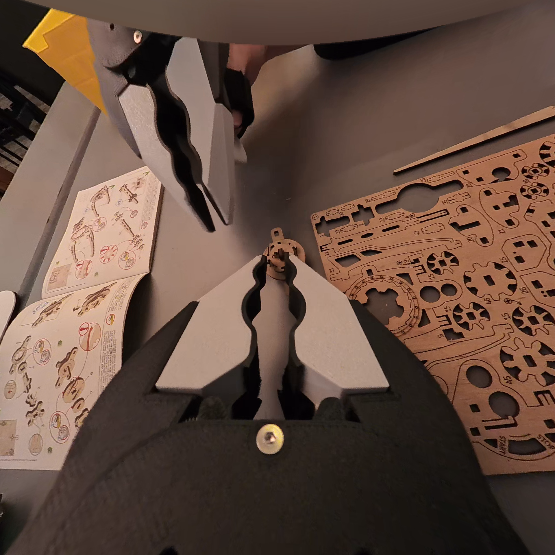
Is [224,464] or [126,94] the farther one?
[126,94]

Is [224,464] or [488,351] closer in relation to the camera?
[224,464]

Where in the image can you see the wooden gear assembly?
(280,258)

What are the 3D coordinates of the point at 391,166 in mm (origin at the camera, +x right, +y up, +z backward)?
(88, 86, -179)

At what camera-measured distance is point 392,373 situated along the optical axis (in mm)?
68

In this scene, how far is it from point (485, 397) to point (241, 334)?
0.403 feet

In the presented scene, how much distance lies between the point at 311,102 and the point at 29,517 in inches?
16.12

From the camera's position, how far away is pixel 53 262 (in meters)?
0.267

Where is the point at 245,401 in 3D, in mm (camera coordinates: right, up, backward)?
(-20, -78, -146)

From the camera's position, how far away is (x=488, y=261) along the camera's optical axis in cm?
13.3

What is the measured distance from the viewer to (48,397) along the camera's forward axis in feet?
0.606

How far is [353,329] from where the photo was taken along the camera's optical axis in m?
0.082

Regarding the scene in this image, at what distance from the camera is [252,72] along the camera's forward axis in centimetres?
19.6

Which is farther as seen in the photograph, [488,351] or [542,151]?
[542,151]

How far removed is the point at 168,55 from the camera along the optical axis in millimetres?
144

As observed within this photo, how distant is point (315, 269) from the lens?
16.7 cm

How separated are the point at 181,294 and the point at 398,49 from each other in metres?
0.308

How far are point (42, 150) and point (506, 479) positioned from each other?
67.8 centimetres
